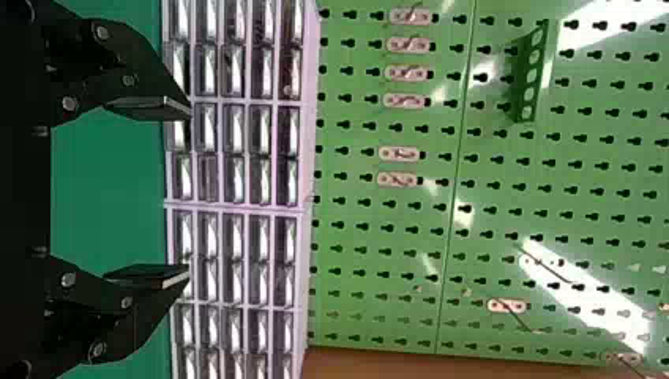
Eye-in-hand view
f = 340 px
How far into the scene is pixel column 253, row 92, counting from the camera (mm)?
543
What's the distance to pixel column 412, row 136 from the camera position (mm)?
698
In terms of distance to the camera, which is greater: pixel column 627, row 310 or pixel column 101, row 149?
pixel column 627, row 310
Pixel column 478, row 141 — depth (mm)?
693
